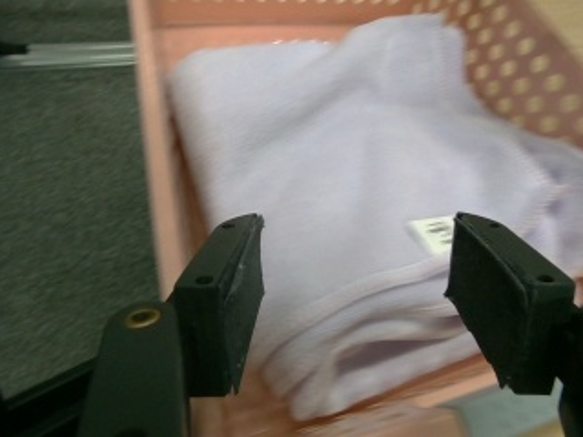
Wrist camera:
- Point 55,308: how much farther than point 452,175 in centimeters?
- About 69.7 cm
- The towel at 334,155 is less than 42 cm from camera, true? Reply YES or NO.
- YES
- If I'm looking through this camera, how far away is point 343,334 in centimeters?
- About 12.5 cm
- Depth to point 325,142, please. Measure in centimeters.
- About 19.2 cm
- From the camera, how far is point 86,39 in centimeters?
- About 124.0 cm
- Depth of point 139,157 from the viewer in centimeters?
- About 109.4 cm
